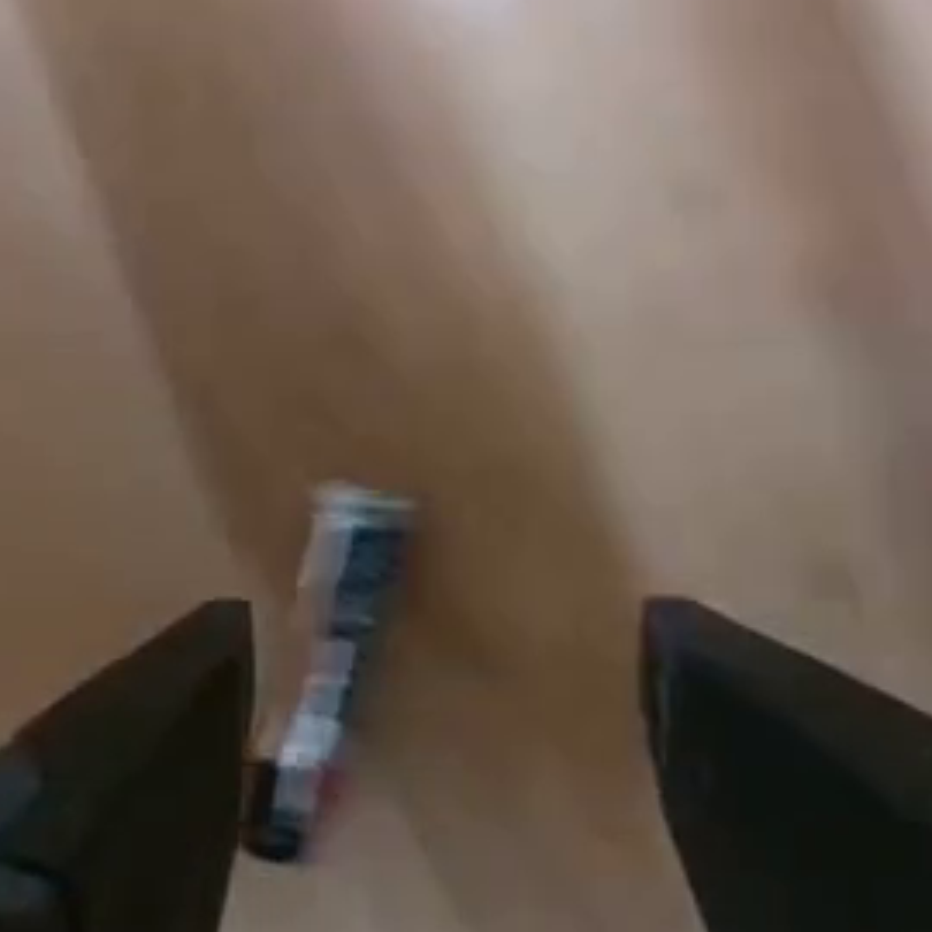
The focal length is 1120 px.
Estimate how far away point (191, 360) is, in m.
0.135
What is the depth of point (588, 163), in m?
0.126
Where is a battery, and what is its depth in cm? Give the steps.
Position in the image: (322, 657)
Endpoints: (281, 861), (370, 491)
Size in the image = √((370 - 281)² + (861 - 491)²) = 381 px
Real size ≈ 4.5 cm
Depth = focal length × real size / size in the image = 1120 × 4.5 / 381 = 13.2 cm
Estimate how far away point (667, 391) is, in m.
0.126
